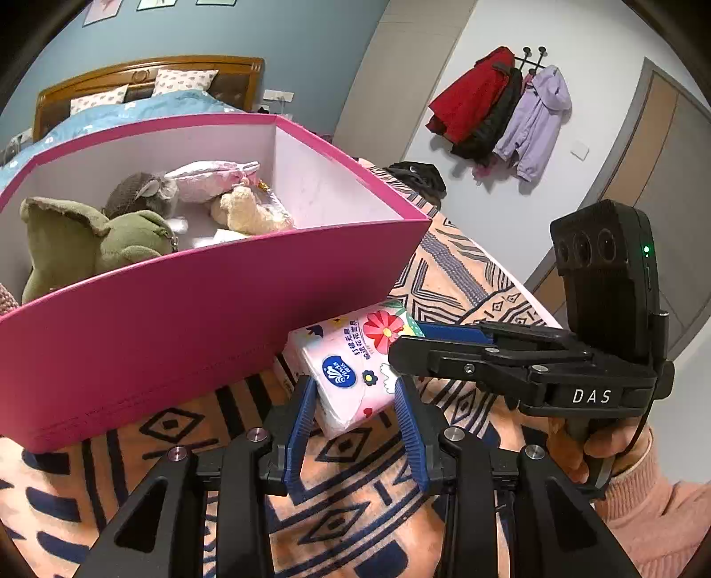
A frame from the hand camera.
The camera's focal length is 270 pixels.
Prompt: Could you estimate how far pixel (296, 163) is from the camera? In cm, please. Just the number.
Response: 23.3

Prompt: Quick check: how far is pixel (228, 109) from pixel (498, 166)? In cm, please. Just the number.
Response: 150.4

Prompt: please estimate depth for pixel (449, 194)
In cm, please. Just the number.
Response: 144.9

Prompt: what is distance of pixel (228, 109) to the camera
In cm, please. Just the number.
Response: 107.2

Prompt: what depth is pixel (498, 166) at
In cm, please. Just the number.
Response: 115.8

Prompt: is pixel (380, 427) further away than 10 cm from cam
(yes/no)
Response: yes

